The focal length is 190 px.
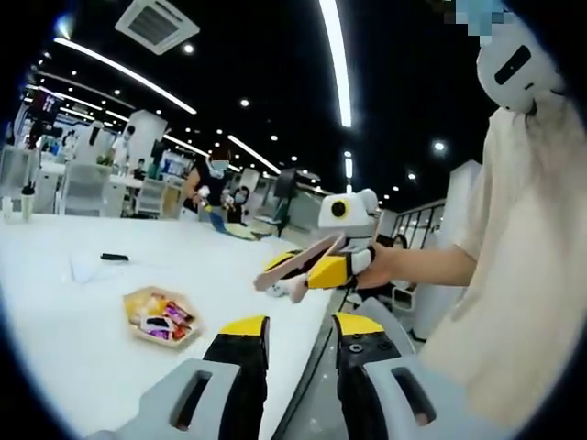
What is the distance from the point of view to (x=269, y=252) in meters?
1.361

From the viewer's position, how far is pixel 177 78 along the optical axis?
8.062 ft

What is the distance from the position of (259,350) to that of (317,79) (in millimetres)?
3023

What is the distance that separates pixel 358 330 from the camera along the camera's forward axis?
0.085 meters

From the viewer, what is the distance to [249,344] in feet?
0.246

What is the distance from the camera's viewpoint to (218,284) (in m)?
0.655

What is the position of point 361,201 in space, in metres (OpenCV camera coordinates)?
(0.091, -0.033, 0.263)

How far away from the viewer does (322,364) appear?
1.313ft

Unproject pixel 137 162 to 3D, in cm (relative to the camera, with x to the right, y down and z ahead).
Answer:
(-408.4, -157.6, 352.4)

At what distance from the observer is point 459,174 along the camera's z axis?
6.806 ft

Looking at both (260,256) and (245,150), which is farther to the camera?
(245,150)

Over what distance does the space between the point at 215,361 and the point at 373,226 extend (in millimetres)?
251

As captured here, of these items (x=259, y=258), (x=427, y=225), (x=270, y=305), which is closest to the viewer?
(x=270, y=305)

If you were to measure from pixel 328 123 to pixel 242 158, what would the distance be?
2745mm

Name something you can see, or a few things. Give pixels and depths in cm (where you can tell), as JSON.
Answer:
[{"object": "hexagonal container", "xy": [160, 316], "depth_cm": 32.5}, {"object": "white table", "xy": [55, 312]}]

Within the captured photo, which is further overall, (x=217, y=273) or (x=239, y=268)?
(x=239, y=268)

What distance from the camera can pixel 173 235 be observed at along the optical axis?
0.950m

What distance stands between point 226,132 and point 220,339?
5.528 metres
